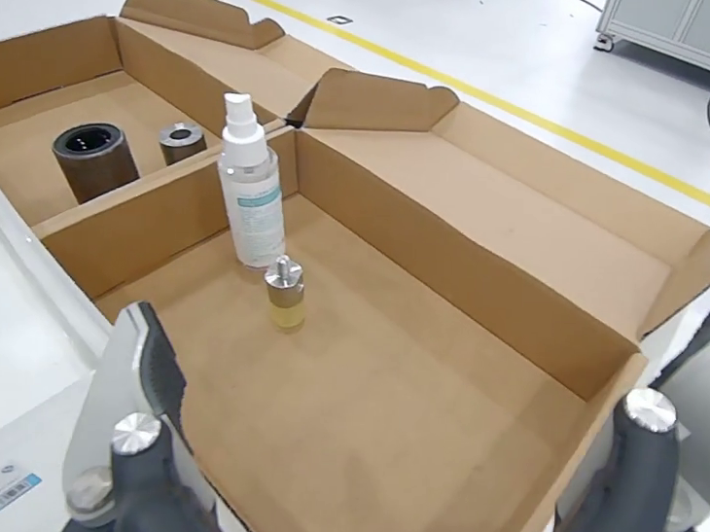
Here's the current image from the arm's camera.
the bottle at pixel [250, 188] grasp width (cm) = 3.9
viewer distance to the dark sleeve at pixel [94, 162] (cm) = 34.5
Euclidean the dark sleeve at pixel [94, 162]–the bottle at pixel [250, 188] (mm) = 135
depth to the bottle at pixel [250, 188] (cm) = 31.6
